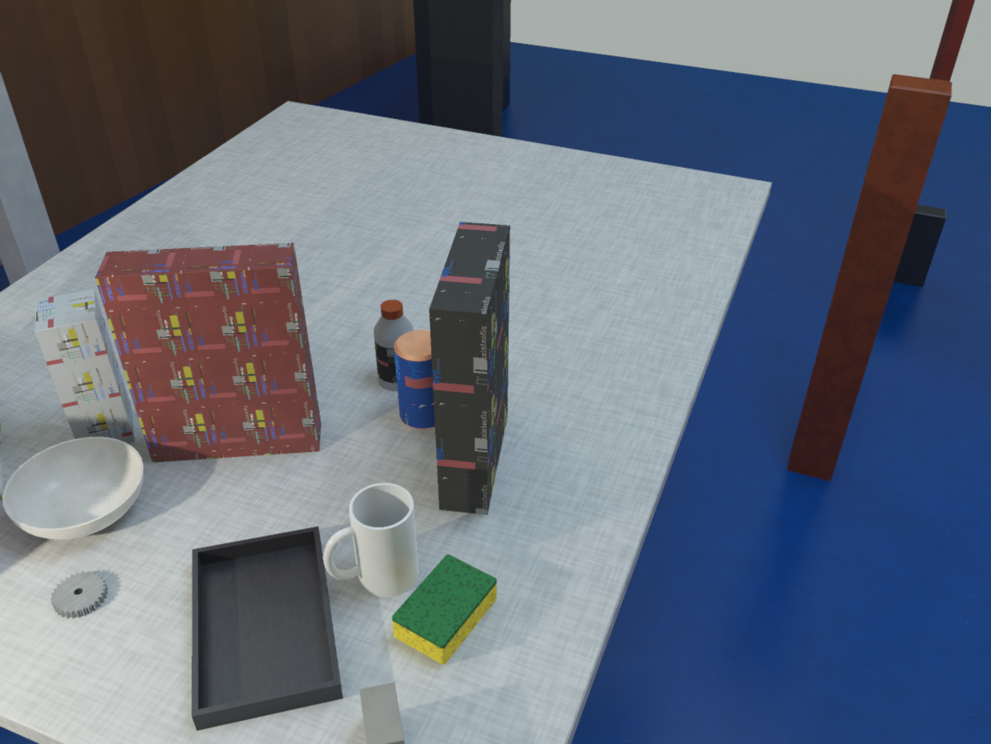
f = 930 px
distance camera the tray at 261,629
~0.98 m

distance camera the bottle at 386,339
~1.25 m

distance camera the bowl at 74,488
~1.14 m

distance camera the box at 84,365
~1.13 m

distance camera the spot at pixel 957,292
~3.24 m

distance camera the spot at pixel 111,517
~1.06 m

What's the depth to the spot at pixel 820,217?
~3.66 m

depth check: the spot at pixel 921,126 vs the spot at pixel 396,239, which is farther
The spot at pixel 921,126

